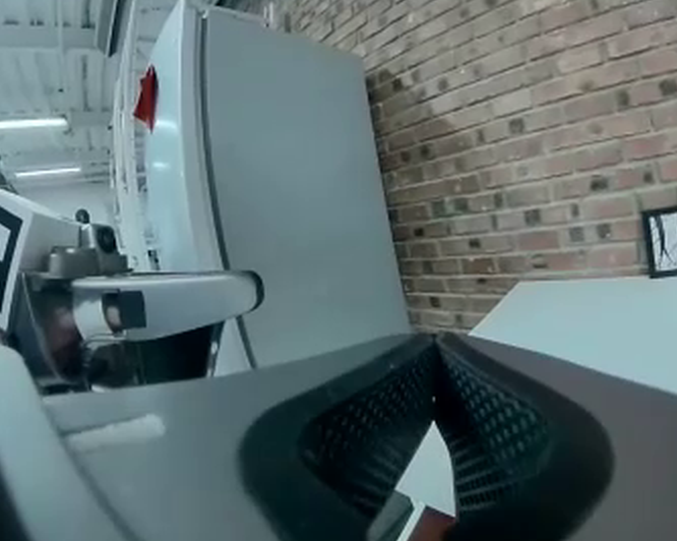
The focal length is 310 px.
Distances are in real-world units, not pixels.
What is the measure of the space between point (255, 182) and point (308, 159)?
6.07 inches

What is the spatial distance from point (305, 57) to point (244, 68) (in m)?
0.189

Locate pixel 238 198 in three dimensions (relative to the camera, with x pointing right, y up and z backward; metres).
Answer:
(-0.211, 0.141, -0.647)

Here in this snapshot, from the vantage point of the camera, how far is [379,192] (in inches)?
35.76

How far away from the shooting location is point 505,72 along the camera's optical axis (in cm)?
56.6

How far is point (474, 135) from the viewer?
2.274 ft

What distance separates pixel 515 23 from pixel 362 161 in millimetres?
573

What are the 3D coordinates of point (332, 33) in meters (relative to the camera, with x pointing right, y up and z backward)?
(-0.081, 0.901, -0.994)

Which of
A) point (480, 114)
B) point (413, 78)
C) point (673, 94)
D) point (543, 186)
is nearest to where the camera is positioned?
point (673, 94)

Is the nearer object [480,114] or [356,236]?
[480,114]

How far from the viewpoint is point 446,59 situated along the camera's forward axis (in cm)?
67.9

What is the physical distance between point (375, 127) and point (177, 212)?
25.83 inches

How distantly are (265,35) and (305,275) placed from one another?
0.589 meters

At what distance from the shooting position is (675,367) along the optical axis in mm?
256

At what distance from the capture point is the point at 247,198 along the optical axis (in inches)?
25.89

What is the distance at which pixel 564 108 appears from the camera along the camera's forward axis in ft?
1.616

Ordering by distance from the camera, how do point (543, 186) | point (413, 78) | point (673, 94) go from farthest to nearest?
point (413, 78)
point (543, 186)
point (673, 94)

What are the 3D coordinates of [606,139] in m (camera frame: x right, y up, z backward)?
(0.566, 0.257, -0.445)

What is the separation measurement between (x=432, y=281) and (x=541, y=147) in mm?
539

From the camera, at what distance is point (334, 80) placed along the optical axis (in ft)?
2.545

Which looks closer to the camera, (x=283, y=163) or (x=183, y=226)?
(x=183, y=226)

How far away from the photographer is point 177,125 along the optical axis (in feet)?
1.854

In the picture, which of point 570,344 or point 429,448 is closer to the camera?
point 429,448
